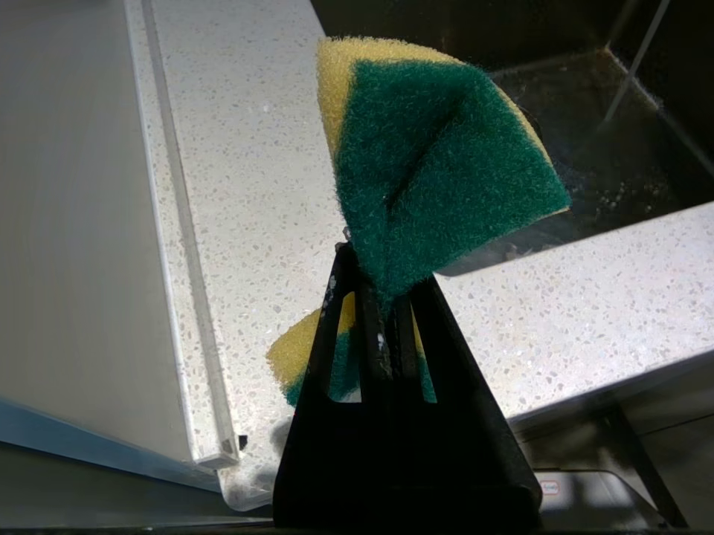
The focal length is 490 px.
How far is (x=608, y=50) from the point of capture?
77.1cm

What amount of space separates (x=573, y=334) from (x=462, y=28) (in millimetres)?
509

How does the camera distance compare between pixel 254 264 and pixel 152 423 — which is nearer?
pixel 152 423

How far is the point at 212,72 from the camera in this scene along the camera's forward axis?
1.425 ft

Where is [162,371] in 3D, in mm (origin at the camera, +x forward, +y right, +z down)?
(241, -100, 53)

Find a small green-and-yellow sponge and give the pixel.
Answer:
[438, 164]

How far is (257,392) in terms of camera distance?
304 mm

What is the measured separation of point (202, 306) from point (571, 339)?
0.803 feet

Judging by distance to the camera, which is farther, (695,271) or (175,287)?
(695,271)

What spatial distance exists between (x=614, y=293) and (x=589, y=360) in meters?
0.06

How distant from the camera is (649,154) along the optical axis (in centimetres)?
69.7

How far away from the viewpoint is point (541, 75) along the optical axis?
75.8 cm

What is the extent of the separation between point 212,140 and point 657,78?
2.176 ft

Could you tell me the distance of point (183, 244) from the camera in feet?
1.01

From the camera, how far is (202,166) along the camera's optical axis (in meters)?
0.39

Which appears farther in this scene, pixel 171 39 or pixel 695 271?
pixel 171 39

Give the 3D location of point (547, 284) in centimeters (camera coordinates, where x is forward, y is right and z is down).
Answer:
(35.0, 13.5, 1.2)

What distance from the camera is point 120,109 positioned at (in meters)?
0.30
